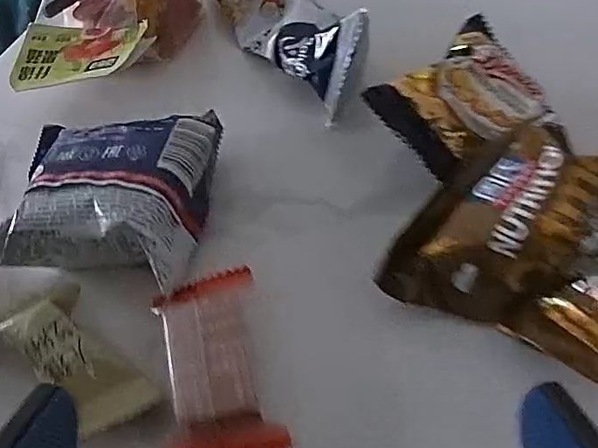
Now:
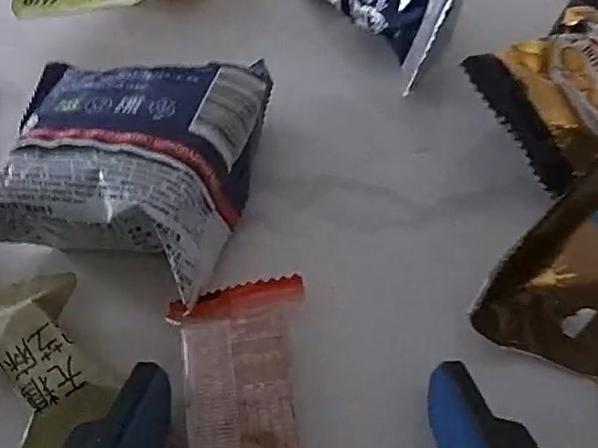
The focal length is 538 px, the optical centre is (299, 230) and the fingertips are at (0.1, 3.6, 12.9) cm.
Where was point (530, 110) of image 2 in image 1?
[422, 123]
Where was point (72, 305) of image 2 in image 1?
[78, 307]
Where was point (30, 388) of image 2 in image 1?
[50, 364]
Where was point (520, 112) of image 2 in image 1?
[414, 126]
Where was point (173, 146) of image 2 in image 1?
[146, 178]
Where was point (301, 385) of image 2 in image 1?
[255, 347]
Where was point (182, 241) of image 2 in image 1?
[158, 246]
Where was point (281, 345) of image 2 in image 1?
[237, 318]
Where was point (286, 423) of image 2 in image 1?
[244, 376]
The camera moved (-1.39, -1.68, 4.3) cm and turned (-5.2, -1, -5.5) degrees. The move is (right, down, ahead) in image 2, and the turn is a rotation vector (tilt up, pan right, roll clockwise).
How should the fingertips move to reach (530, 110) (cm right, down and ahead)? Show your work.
In image 1: (422, 123)
Lens distortion: too large to triangulate
Estimated depth ≈ 14.0 cm
Right of the camera ≈ 6.6 cm
Down from the camera ≈ -3.4 cm
From the fingertips = (right, down, depth) − fingertips = (6.6, -3.4, 14.0) − (0.1, 3.6, 12.9) = (6.5, -7.0, 1.1) cm
Would closing now pinch that exact spot? no
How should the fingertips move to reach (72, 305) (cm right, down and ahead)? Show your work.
In image 1: (78, 307)
Lens distortion: large, but it has little effect on this depth
Without the rotation = (78, 307) rotated by (5.2, 1, 5.5) degrees = (86, 237)
Disparity in y = 237 − 305 = -68 px
Pixels from centre = 237 − 230 = 7 px
Depth = (focal length × move down − pixels from centre × move ahead) ÷ disparity = (538 × (-1.68) − 7 × 4.3) ÷ (-68) = (-903.84 − 30.1) ÷ (-68) = -933.94 ÷ (-68) = 13.7 cm
Right of the camera ≈ -6.2 cm
Down from the camera ≈ 2.0 cm
From the fingertips = (right, down, depth) − fingertips = (-6.2, 2.0, 13.7) − (0.1, 3.6, 12.9) = (-6.3, -1.6, 0.8) cm
Would closing now pinch that exact spot? no
